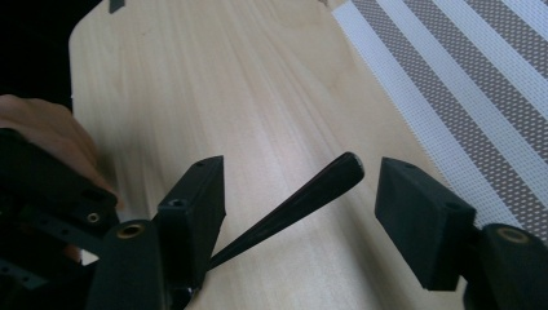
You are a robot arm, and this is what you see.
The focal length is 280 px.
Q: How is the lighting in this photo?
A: Dim, with dark shadowy areas
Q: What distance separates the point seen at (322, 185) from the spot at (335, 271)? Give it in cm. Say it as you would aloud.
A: eight centimetres
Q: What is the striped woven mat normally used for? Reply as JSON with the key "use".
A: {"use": "protecting a table under dishes"}
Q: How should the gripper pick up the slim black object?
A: Line the jaws up on either side of its wider end and close them gently.
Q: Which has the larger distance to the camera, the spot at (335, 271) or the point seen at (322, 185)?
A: the spot at (335, 271)
